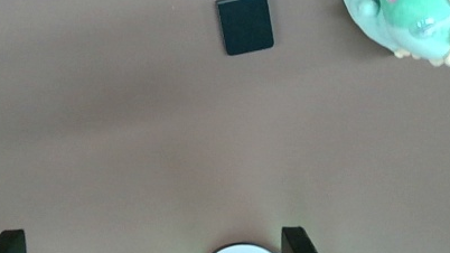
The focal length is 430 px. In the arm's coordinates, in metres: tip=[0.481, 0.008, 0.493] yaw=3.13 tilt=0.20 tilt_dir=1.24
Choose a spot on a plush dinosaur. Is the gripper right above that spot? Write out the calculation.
Plush dinosaur: at (422, 9)
Going straight down, the gripper lands at: (193, 16)
Error right in the image ≈ 0.249 m
Error up in the image ≈ 0.036 m
Image right, in the arm's axes = (cos(yaw), sin(yaw)) = (cos(3.13), sin(3.13)) = (-1.000, 0.012)
Image up, in the arm's axes = (-sin(yaw), cos(yaw)) = (-0.012, -1.000)
Move = error right × image right + error up × image up = 0.249 × (-1.000, 0.012) + 0.036 × (-0.012, -1.000) = (-0.249, -0.033) m
New position = tip + move = (0.481, 0.008) + (-0.249, -0.033) = (0.232, -0.025) m
Length of the move = √((-0.249)² + (-0.033)²) = 0.251 m
Lined up (within 0.02 m)? 0.251 ≥ 0.02, so no
